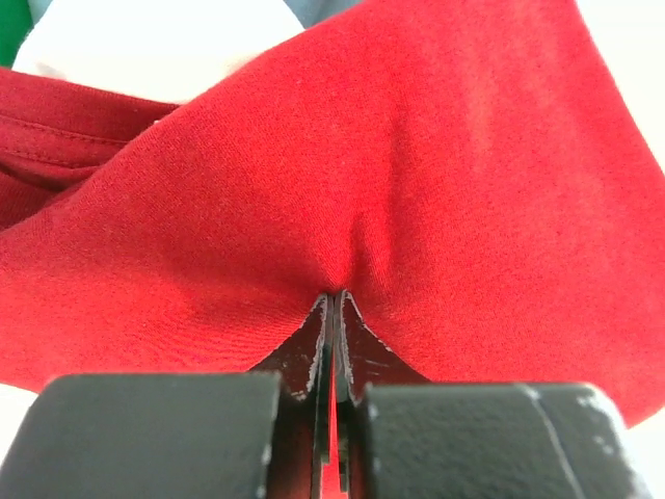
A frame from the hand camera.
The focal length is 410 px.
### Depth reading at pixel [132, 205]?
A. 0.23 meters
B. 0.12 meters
B.

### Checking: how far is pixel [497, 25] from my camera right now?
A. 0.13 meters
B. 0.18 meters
A.

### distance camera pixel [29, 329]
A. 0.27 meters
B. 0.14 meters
B.

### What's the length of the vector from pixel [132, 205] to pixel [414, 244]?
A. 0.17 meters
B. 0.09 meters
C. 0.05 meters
B.

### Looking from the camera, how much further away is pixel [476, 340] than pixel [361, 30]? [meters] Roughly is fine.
0.03 meters

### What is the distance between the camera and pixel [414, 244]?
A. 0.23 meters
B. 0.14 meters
B.

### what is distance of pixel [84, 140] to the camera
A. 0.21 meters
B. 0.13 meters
B.

